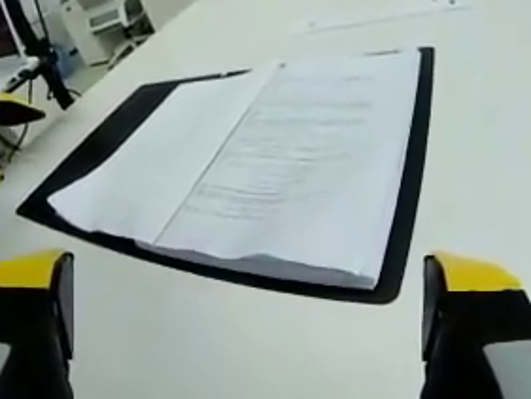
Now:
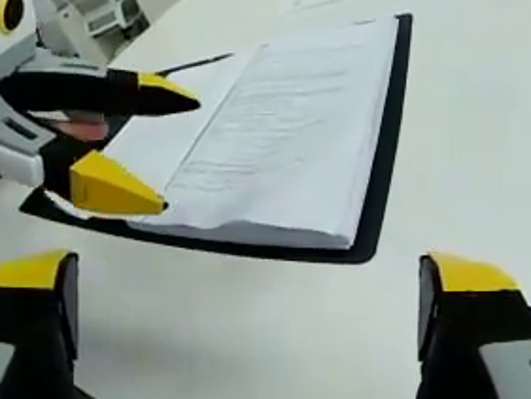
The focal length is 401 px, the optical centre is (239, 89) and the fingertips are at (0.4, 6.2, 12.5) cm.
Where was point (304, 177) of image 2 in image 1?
[327, 211]
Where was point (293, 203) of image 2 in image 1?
[317, 238]
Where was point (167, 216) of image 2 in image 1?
[180, 241]
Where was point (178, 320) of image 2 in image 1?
[192, 349]
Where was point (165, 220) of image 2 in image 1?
[178, 244]
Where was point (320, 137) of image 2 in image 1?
[343, 170]
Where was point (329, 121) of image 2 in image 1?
[352, 155]
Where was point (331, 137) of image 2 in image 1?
[354, 171]
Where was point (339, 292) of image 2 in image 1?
[362, 330]
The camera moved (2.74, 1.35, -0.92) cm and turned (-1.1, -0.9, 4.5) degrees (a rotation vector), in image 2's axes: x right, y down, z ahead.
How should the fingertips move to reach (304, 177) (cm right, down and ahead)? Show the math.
Match in image 1: (327, 211)
Lens distortion: too large to triangulate
Depth by eye ≈ 28.5 cm
Right of the camera ≈ 4.7 cm
Down from the camera ≈ 6.4 cm
Offset = (right, down, depth) - fingertips = (4.7, 6.4, 28.5) - (0.4, 6.2, 12.5) = (4.3, 0.2, 16.0) cm
Between the fingers? no
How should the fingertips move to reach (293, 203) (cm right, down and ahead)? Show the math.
Match in image 1: (317, 238)
Lens distortion: too large to triangulate
Depth by eye ≈ 26.5 cm
Right of the camera ≈ 3.7 cm
Down from the camera ≈ 7.8 cm
Offset = (right, down, depth) - fingertips = (3.7, 7.8, 26.5) - (0.4, 6.2, 12.5) = (3.3, 1.6, 14.0) cm
Between the fingers? no
